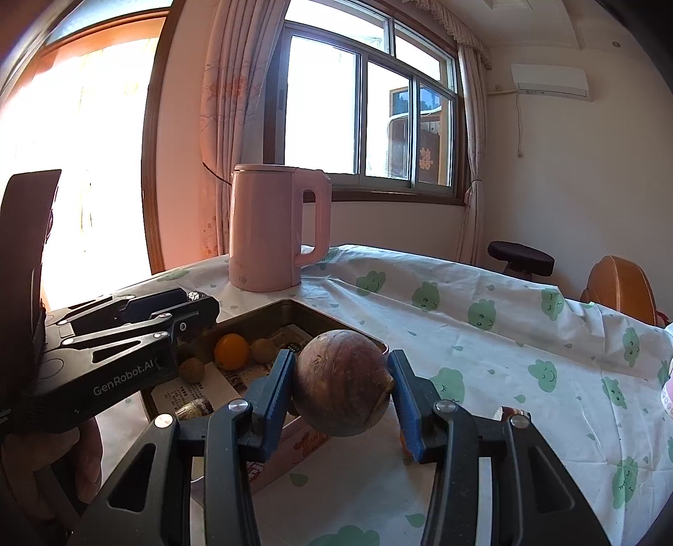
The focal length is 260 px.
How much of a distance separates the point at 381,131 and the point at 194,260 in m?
1.382

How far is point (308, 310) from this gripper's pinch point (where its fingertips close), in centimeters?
16.3

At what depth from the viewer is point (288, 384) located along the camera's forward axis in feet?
0.325

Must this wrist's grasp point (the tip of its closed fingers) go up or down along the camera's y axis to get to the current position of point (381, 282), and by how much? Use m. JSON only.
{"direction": "up", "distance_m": 0.047}

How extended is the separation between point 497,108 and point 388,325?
2691mm

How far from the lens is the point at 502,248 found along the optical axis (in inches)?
67.47

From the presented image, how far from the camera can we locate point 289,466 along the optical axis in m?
0.149

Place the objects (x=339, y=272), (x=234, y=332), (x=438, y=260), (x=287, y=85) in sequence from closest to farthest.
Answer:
(x=234, y=332) < (x=438, y=260) < (x=339, y=272) < (x=287, y=85)

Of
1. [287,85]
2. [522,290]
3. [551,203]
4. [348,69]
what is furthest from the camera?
[551,203]

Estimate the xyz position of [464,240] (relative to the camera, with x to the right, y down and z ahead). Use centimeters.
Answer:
(113.4, -45.0, 212.5)

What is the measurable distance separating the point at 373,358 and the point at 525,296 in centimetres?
34.7

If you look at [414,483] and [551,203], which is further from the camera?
[551,203]

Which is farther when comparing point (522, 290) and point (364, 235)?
point (364, 235)

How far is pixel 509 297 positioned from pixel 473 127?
2.138m

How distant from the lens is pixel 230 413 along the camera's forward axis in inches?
2.76

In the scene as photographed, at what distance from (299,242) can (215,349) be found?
0.856 ft

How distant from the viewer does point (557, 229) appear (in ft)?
5.329

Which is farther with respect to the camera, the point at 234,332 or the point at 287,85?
the point at 287,85

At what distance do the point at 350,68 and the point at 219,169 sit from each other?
3.563ft

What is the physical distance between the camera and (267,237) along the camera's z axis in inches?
15.96

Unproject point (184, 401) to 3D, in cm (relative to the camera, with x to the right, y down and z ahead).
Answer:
(-14.5, 10.5, 19.4)

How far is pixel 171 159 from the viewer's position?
773 millimetres

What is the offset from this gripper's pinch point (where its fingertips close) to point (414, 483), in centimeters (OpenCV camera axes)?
(5.1, 10.0, 0.9)

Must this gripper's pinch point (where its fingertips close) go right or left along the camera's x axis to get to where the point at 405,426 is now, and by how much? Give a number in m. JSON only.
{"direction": "right", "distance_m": 0.022}

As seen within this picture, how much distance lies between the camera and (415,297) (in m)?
0.393

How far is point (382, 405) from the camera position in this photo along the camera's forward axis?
94mm

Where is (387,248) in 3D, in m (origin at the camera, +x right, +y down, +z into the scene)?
(0.317, -0.272, 1.659)
